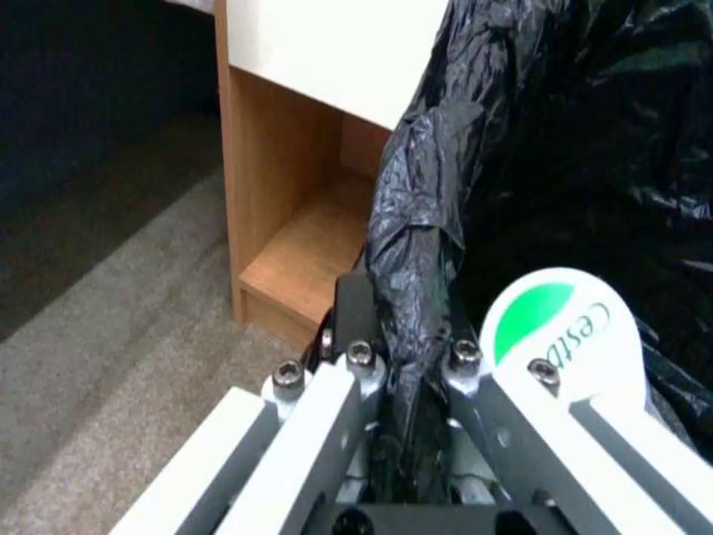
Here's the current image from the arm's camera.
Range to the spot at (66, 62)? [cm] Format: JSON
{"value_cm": 33.0}

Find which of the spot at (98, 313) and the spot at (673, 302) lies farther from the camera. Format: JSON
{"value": "spot at (98, 313)"}

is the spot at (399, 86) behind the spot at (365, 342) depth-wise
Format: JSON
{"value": true}

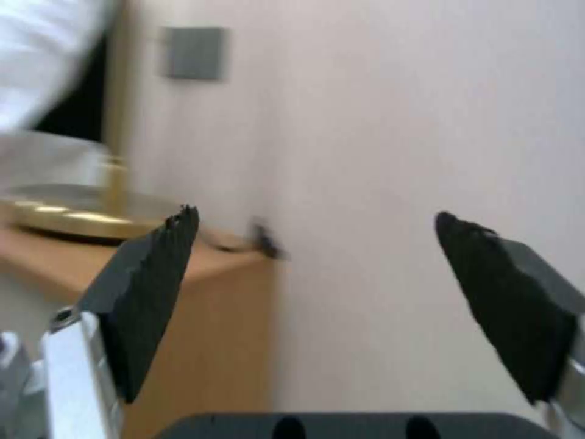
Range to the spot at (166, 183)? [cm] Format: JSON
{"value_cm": 71.3}

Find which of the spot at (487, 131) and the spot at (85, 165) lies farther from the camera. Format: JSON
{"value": "spot at (85, 165)"}

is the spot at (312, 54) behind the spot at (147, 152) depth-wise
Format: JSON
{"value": false}

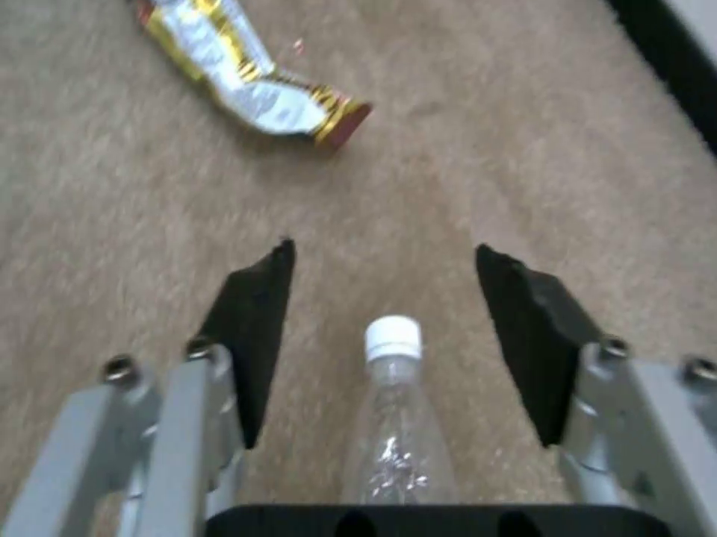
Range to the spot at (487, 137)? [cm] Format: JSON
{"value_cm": 35.1}

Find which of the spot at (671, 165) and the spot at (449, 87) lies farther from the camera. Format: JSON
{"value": "spot at (671, 165)"}

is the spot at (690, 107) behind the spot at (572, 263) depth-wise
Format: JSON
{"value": true}

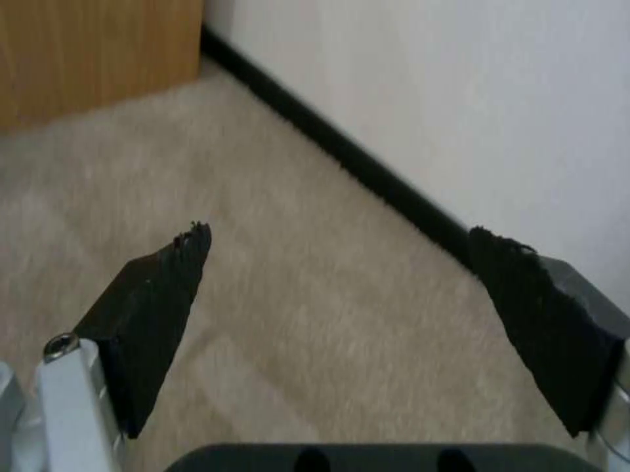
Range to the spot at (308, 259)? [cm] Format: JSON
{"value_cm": 43.4}

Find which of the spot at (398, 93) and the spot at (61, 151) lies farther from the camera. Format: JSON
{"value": "spot at (398, 93)"}

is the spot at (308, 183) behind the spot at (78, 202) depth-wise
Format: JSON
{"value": true}

